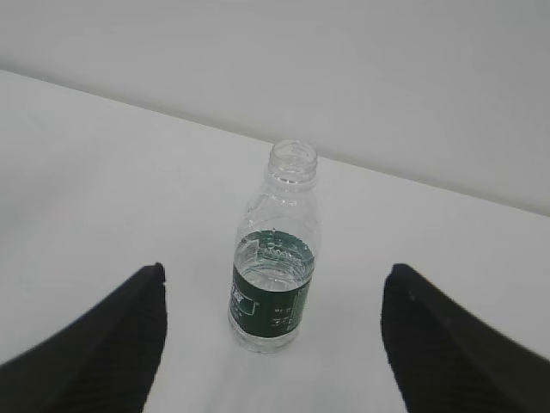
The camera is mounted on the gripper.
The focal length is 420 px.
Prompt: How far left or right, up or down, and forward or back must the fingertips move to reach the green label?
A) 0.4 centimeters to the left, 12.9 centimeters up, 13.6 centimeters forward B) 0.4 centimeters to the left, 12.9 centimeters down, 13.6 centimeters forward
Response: B) 0.4 centimeters to the left, 12.9 centimeters down, 13.6 centimeters forward

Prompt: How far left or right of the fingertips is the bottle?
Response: 0.6 centimeters to the right

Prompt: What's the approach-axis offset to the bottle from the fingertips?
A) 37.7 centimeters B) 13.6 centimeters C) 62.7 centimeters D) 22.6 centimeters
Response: B) 13.6 centimeters

